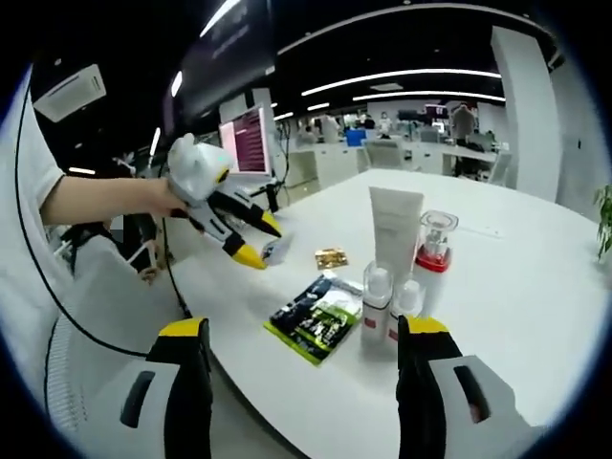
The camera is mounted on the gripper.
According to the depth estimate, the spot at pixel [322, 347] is 23.9 cm from the camera.
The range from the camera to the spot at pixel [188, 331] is 8.2 cm.
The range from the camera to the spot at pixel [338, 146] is 286.0 cm.
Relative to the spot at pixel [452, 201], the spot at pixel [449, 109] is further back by 280.7 cm.
